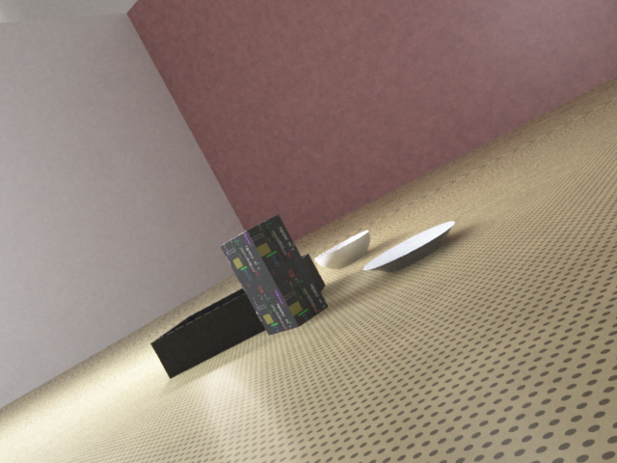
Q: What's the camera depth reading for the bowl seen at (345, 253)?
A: 140.2 centimetres
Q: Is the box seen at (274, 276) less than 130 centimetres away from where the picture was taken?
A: Yes
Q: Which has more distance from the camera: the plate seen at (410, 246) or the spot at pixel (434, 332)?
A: The plate seen at (410, 246)
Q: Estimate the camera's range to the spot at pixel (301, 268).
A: 100.2 centimetres
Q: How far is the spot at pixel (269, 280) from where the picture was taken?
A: 97.7 centimetres
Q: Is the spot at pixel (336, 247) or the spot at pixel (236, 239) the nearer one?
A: The spot at pixel (236, 239)
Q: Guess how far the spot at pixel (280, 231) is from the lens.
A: 99.9 centimetres
